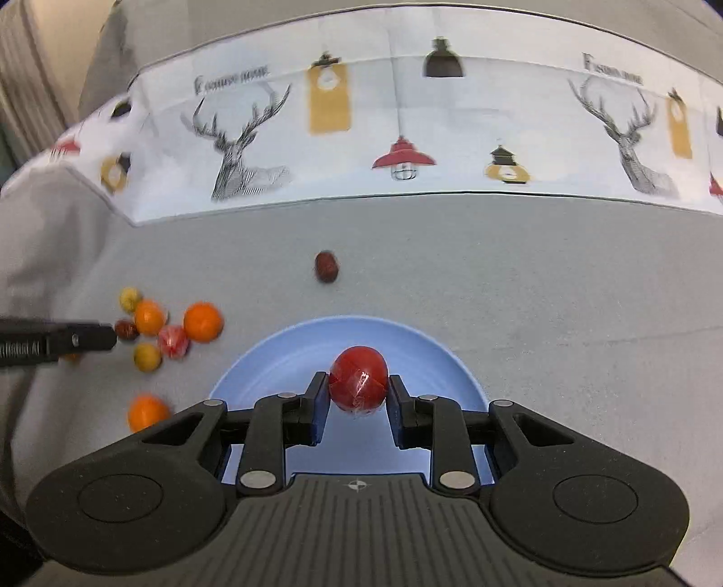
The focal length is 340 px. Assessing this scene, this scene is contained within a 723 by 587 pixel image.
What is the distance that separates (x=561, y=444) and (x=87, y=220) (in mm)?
550

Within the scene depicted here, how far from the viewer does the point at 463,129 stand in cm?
40.9

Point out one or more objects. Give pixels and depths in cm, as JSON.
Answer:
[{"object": "blue plate", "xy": [270, 361], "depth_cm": 24.8}, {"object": "red wrapped fruit", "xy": [359, 379], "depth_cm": 13.7}]

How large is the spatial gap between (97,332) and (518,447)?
22.0 centimetres

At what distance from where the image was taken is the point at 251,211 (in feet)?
1.35

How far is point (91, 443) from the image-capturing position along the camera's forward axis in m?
0.23

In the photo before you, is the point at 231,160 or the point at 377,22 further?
the point at 231,160

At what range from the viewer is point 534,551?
0.118 ft

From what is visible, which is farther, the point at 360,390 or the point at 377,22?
the point at 377,22

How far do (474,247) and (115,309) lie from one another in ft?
1.35

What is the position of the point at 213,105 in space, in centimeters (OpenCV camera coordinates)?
(-23.4, -31.8, 44.2)

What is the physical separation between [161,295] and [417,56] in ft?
1.50

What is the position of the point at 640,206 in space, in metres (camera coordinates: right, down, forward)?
(0.394, -0.135, 0.336)

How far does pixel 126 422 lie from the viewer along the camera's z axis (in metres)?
0.24

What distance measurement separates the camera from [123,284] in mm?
357

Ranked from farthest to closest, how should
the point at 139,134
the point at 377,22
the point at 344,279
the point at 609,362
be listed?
the point at 139,134
the point at 377,22
the point at 344,279
the point at 609,362

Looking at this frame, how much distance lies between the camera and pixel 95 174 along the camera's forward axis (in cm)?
36.3

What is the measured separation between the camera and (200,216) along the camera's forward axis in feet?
1.39
